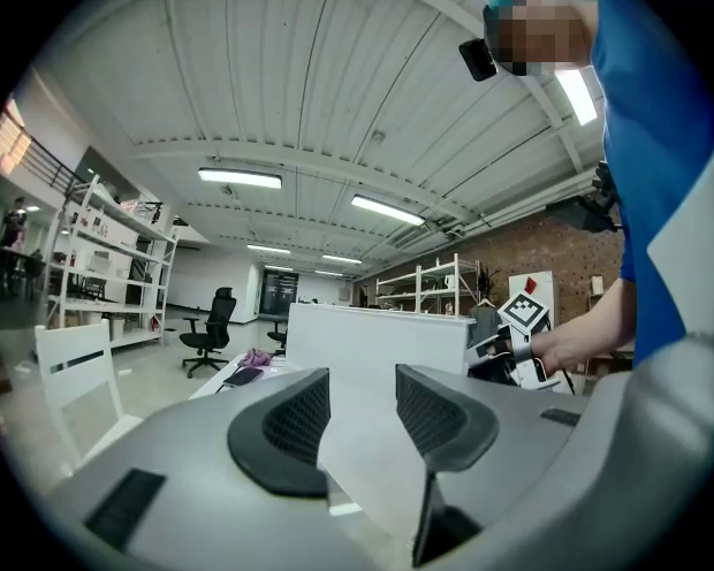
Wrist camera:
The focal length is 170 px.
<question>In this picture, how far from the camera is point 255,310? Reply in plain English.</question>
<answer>Roughly 4.84 metres from the viewpoint.</answer>
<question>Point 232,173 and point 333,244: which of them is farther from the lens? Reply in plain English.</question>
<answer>Point 333,244 sits farther back.</answer>
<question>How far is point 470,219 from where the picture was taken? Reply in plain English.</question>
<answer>Roughly 2.63 metres.</answer>
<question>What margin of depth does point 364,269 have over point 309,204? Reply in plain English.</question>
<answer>Estimated 1.98 metres.</answer>
